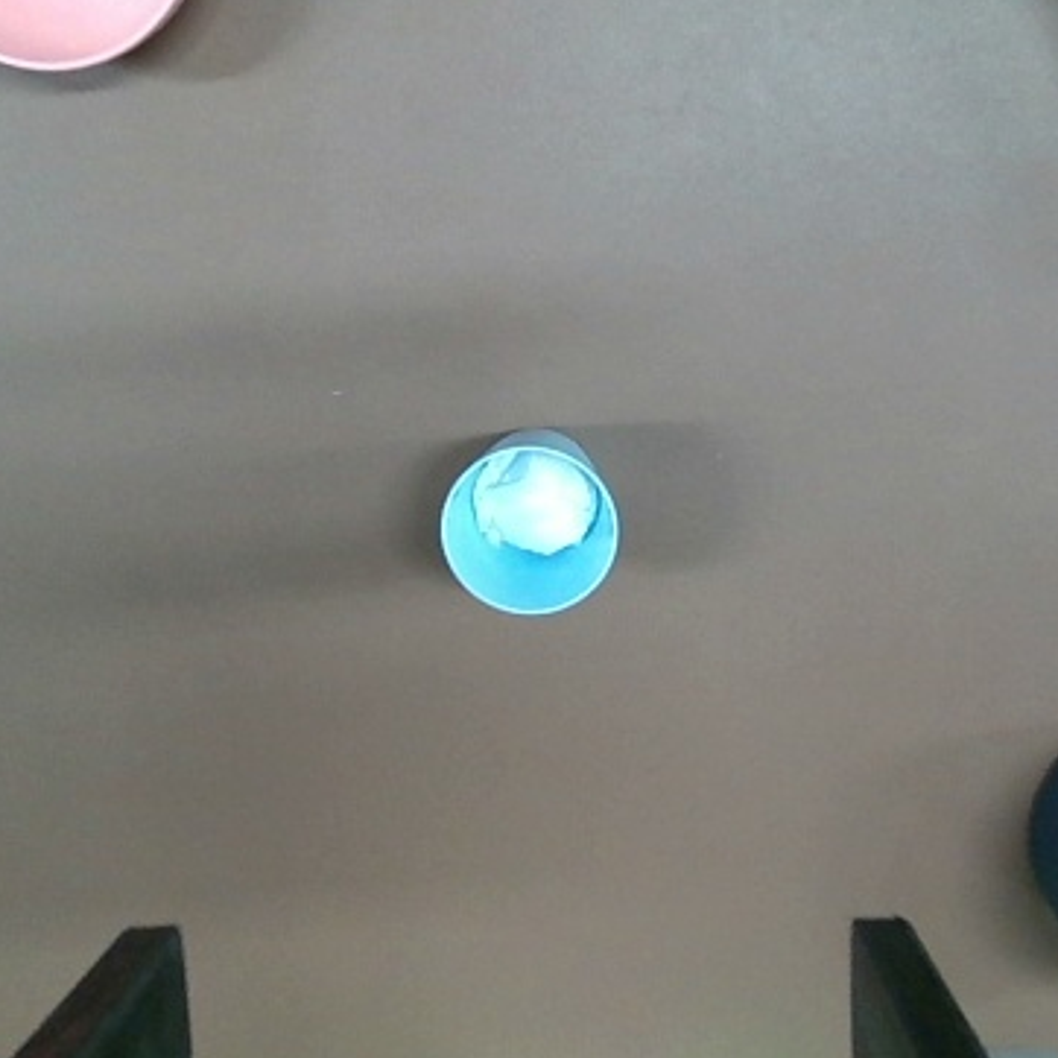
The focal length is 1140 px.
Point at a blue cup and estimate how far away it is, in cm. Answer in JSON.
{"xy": [521, 577], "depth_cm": 53.2}
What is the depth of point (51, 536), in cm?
57.7
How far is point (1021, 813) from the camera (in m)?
0.623
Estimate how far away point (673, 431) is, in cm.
55.9
